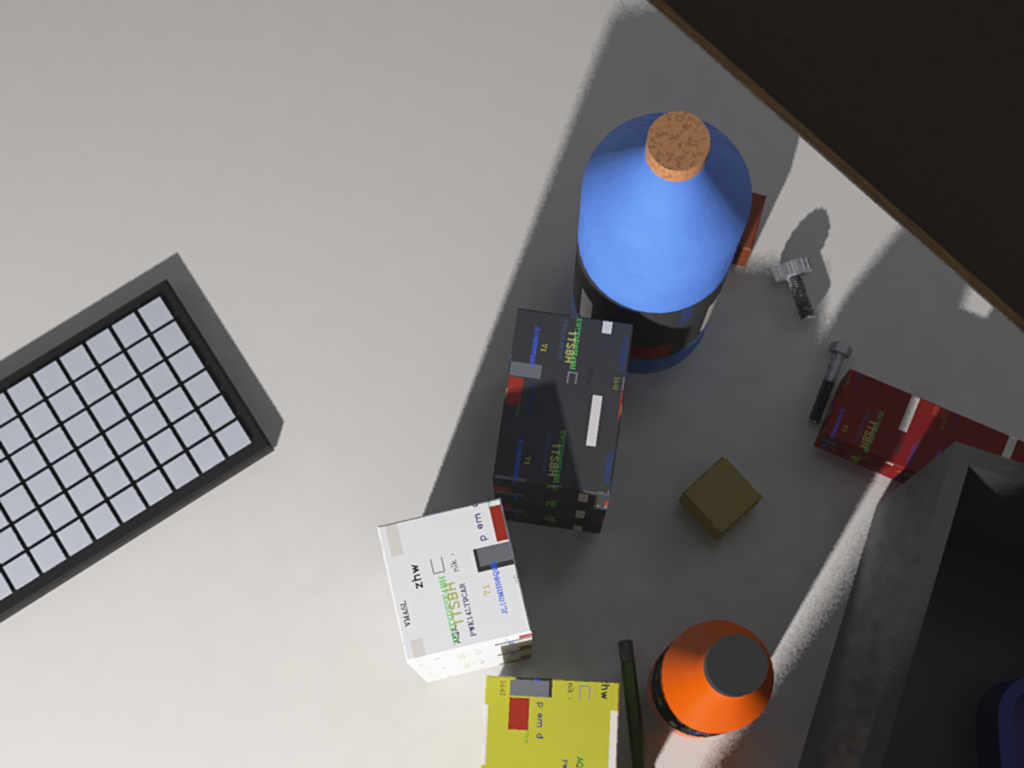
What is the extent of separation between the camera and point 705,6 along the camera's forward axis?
2.080 metres

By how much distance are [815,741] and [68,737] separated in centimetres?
45.0

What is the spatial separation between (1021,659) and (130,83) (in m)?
0.676

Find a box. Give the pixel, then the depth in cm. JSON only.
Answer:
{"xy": [456, 590], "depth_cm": 95.0}

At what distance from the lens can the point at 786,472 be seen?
115.6 centimetres

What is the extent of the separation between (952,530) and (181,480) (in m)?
0.469

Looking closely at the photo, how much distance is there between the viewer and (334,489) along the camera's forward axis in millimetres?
1157

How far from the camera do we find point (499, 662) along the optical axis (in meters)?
1.109

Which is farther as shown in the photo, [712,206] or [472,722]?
[472,722]

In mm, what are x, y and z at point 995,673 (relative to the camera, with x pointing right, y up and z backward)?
(295, -176, -1125)

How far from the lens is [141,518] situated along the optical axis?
1140 millimetres

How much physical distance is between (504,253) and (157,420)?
0.800 ft

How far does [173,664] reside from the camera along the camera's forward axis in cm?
113.5

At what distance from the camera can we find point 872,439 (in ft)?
3.672

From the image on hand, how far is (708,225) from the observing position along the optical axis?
92.4 centimetres

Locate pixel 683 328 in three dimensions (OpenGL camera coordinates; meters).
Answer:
(0.099, 0.032, -1.070)

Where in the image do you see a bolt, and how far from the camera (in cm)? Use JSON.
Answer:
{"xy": [829, 379], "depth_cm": 115.8}

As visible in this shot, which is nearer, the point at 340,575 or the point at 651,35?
the point at 340,575
